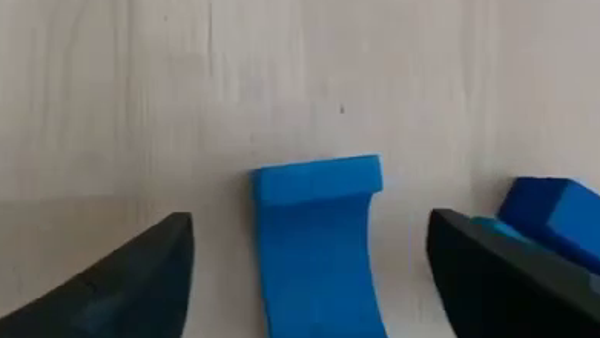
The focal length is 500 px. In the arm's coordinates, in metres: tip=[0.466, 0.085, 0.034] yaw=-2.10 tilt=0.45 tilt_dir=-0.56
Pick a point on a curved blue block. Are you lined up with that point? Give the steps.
Curved blue block: pixel (326, 286)
Spot straight below the gripper: (296, 235)
Error right in the picture ≈ 0.008 m
Error up in the picture ≈ -0.014 m
Picture right, in the arm's axes = (cos(yaw), sin(yaw)) = (cos(-2.10), sin(-2.10)) = (-0.505, -0.863)
Picture up, in the arm's axes = (-sin(yaw), cos(yaw)) = (0.863, -0.505)
Move = error right × picture right + error up × picture up = 0.008 × (-0.505, -0.863) + (-0.014) × (0.863, -0.505) = (-0.016, 0.000) m
Target = tip + move = (0.466, 0.085) + (-0.016, 0.000) = (0.450, 0.085) m
Distance to move = √((-0.016)² + 0.000²) = 0.016 m
Lined up (within 0.02 m)? 0.016 < 0.02, so yes
